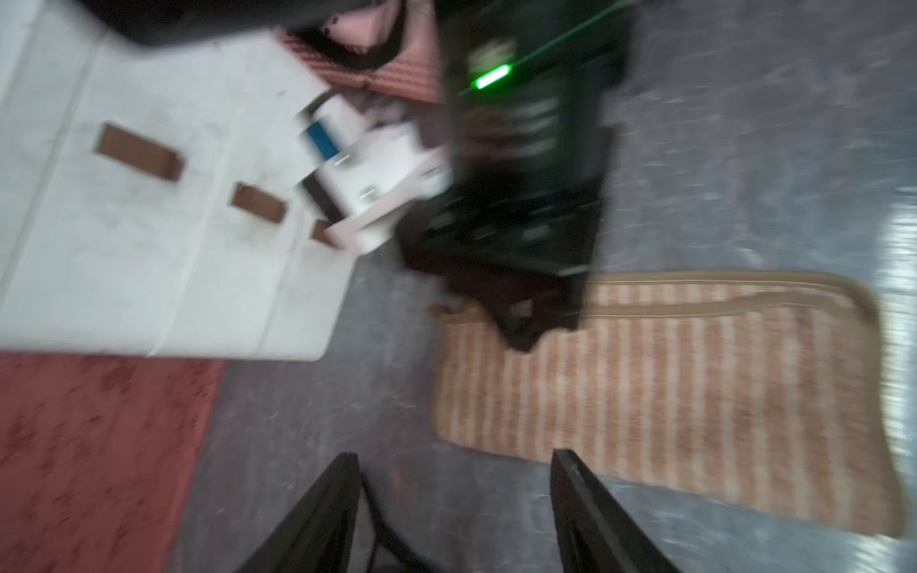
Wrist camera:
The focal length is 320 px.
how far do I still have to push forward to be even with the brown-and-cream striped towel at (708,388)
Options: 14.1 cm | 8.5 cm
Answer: 8.5 cm
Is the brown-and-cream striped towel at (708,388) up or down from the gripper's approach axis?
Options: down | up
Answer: down
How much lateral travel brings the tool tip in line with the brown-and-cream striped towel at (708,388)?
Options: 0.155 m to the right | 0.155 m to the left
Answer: 0.155 m to the right
